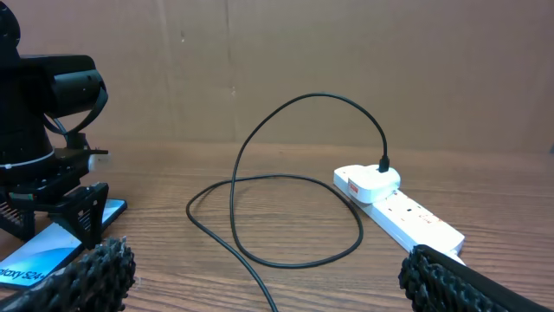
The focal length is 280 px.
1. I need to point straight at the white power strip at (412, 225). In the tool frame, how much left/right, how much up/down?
right: 16.7 centimeters, down: 14.9 centimeters
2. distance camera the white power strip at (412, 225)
roughly 34.1 centimeters
